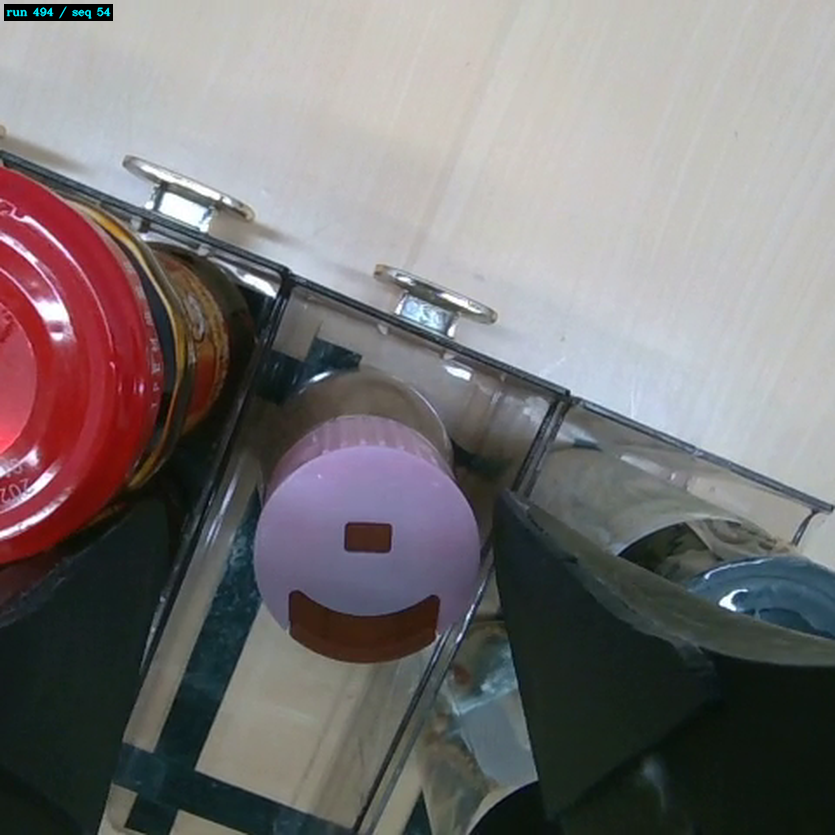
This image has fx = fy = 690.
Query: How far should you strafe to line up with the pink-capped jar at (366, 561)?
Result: Right: 0.8 cm
